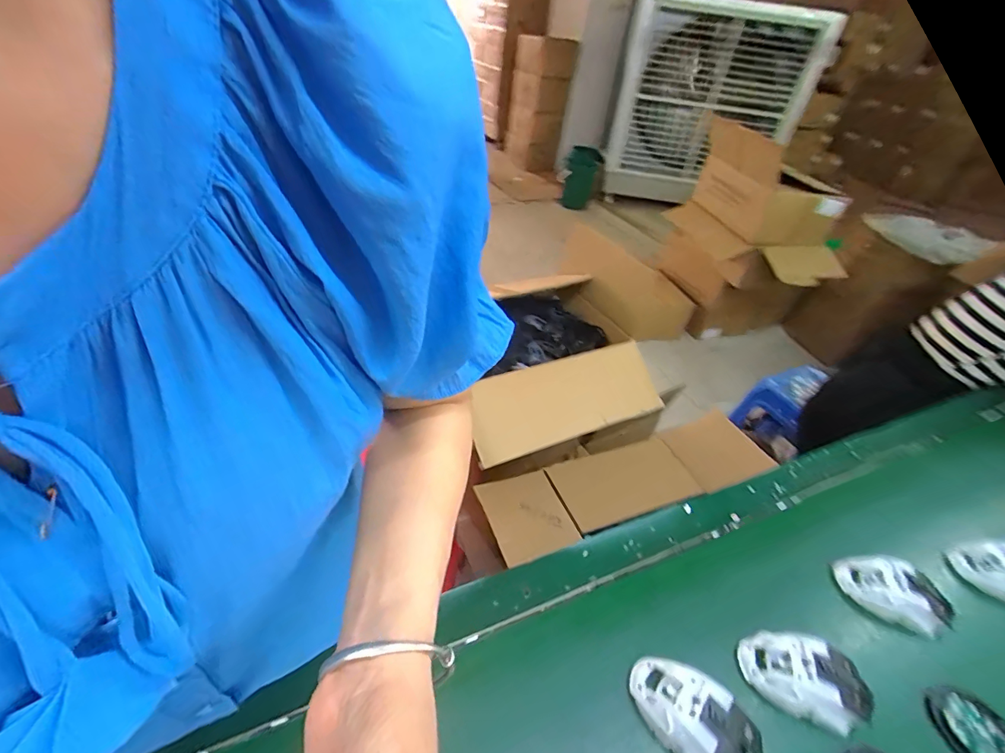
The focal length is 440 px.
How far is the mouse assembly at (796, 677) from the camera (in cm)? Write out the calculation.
Endpoints: (737, 645), (873, 708)
Physical size ~ 14.5 cm
Size in pixels = sqrt((873 - 737)**2 + (708 - 645)**2) = 150 px
Depth = focal length * physical size / size in pixels = 440 * 14.5 / 150 = 42.5 cm
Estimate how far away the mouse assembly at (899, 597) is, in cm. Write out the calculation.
Endpoints: (831, 563), (952, 624)
Physical size ~ 15.4 cm
Size in pixels = sqrt((952 - 831)**2 + (624 - 563)**2) = 136 px
Depth = focal length * physical size / size in pixels = 440 * 15.4 / 136 = 49.8 cm
